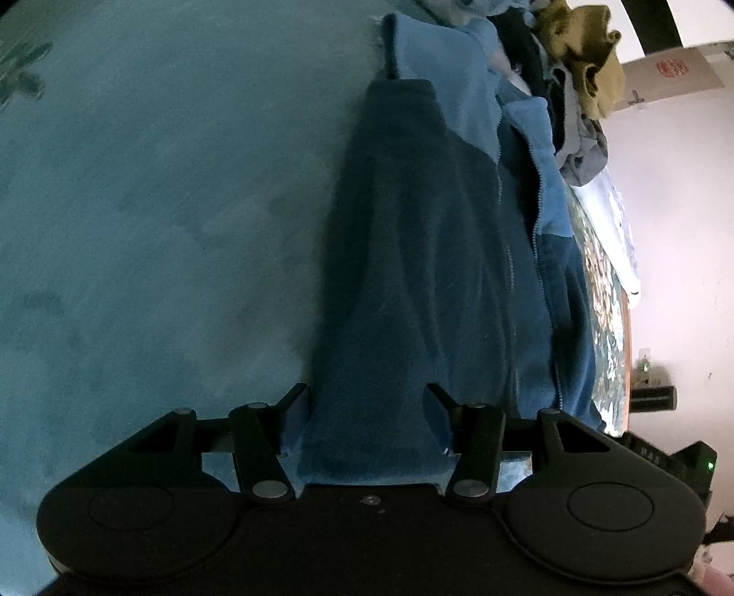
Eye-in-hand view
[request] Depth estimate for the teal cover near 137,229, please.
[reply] 116 mm
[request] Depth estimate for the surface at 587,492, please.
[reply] 52 mm
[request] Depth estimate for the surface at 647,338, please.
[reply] 1681 mm
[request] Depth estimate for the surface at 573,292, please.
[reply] 387 mm
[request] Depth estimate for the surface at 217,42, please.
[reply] 144 mm
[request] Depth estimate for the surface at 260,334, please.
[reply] 150 mm
